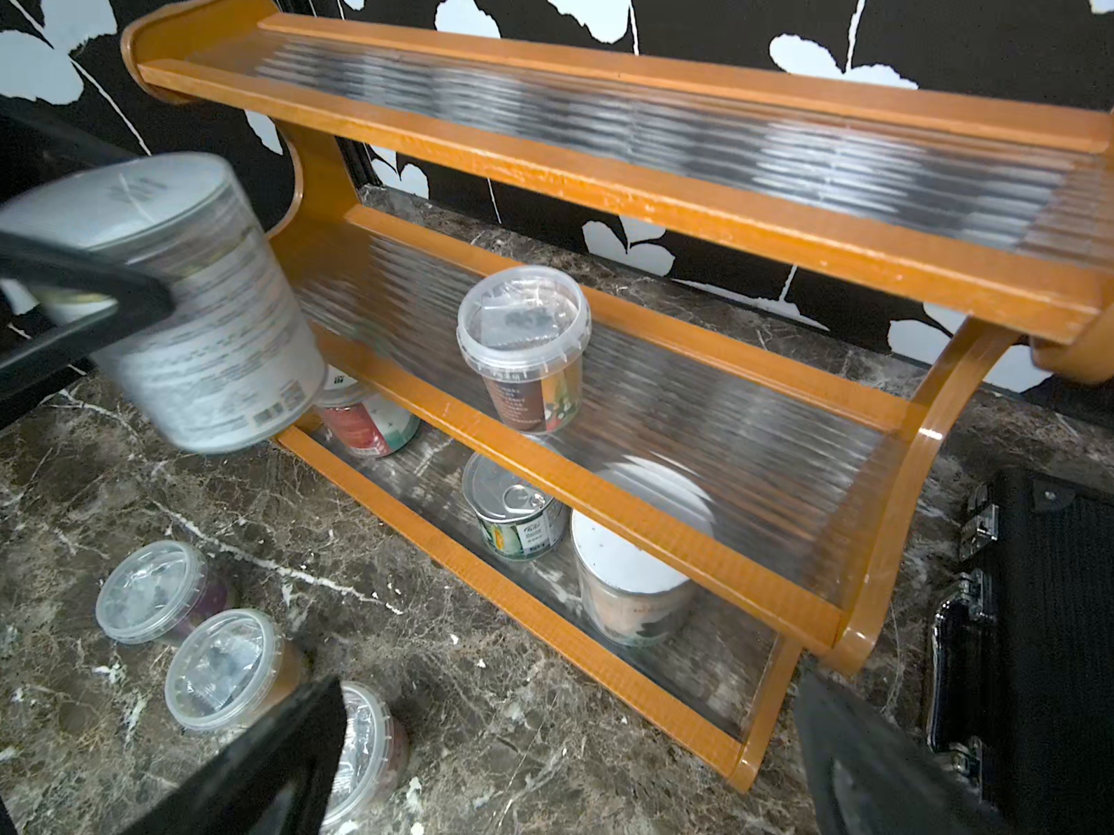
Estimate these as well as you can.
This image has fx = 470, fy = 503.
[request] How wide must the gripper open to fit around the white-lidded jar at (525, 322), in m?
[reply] It measures about 0.060 metres.
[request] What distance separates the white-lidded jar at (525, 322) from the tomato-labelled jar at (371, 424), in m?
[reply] I get 0.237 metres.
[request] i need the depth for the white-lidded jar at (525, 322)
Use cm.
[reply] It's roughly 24.4 centimetres from the lens.
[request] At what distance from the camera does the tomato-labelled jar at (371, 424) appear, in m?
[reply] The depth is 0.419 metres.
